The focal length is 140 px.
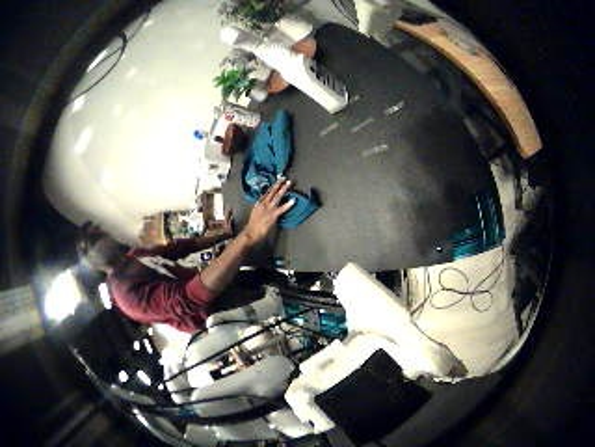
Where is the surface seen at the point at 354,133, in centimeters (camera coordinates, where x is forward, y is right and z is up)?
(24.7, 11.8, 17.6)

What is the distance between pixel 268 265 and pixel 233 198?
1.535 ft

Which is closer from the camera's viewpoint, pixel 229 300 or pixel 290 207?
pixel 290 207

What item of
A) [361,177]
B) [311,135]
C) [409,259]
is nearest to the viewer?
[409,259]

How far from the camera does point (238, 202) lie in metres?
0.69

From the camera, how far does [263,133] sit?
0.49 metres

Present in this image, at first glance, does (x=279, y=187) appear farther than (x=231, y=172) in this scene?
No

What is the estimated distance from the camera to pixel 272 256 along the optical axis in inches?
18.77

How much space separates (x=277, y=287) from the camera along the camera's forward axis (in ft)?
1.85

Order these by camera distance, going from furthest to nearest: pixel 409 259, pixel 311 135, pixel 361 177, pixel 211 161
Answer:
pixel 211 161 → pixel 311 135 → pixel 361 177 → pixel 409 259

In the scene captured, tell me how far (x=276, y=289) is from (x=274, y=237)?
27.4 cm

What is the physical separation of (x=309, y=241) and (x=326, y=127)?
28.1 cm

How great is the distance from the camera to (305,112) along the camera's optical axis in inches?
13.37

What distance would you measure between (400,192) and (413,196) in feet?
0.07

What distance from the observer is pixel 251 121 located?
1.720ft

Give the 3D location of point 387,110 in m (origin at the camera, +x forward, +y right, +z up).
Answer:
(0.188, 0.169, 0.202)

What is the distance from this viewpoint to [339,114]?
0.27m

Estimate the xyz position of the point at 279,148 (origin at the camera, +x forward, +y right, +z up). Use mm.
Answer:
(386, -49, 210)

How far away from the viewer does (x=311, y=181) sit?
33.7 cm

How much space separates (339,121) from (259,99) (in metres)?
0.44

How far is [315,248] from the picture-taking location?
0.34 m

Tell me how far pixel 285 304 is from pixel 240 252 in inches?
13.99
